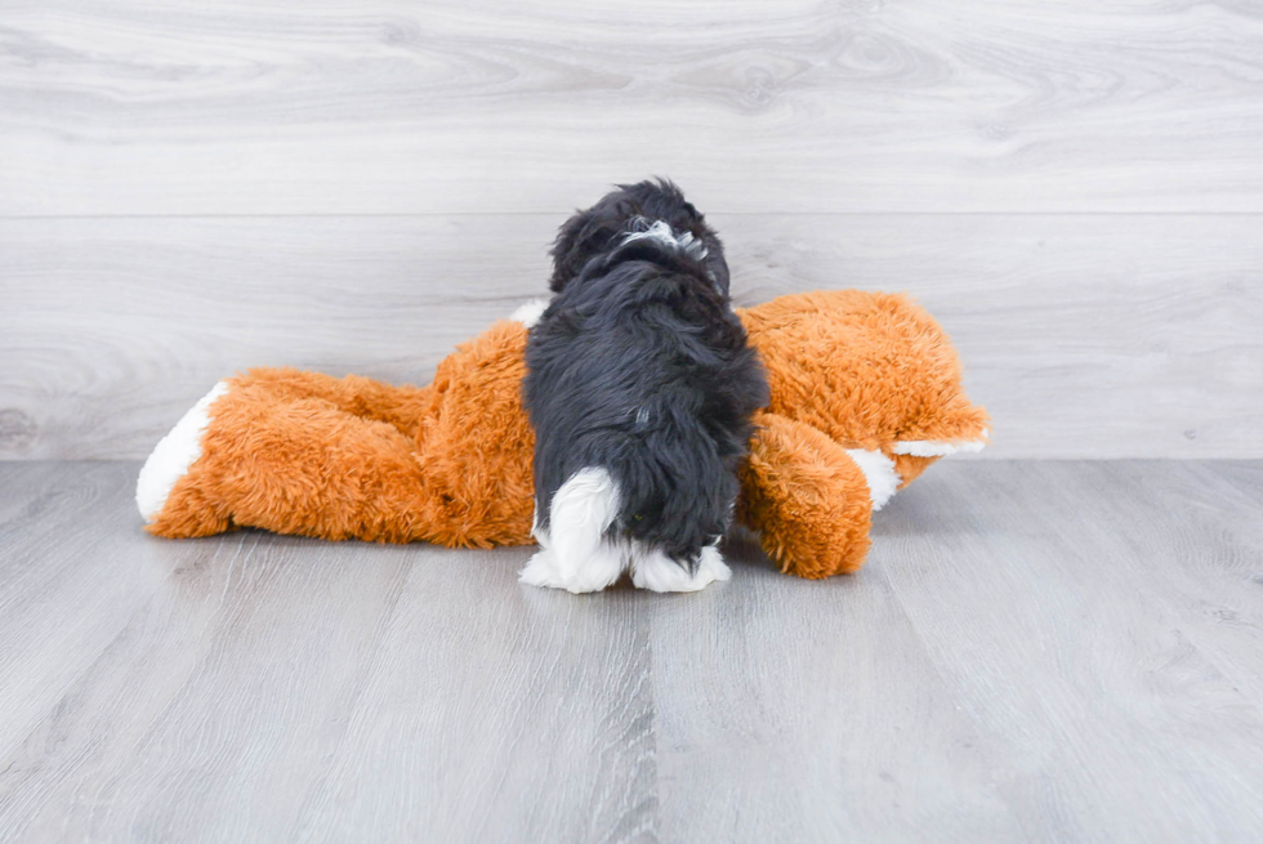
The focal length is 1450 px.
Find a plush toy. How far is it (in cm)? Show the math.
Position in the image: (485, 438)
Opposite edges: (143, 470), (981, 412)
Span in the image = sqrt((981 - 143)**2 + (470 - 412)**2) = 840 px
Actual span ~ 58.8 cm
Distance = focal length * actual span / span in the image = 1450 * 58.8 / 840 = 101.5 cm
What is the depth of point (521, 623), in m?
0.910
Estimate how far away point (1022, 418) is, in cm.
120.6
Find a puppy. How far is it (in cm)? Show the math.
Position in the image: (637, 397)
Opposite edges: (633, 583), (648, 184)
Span in the image = sqrt((648 - 633)**2 + (583 - 184)**2) = 399 px
Actual span ~ 25.4 cm
Distance = focal length * actual span / span in the image = 1450 * 25.4 / 399 = 92.3 cm
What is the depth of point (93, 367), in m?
1.187
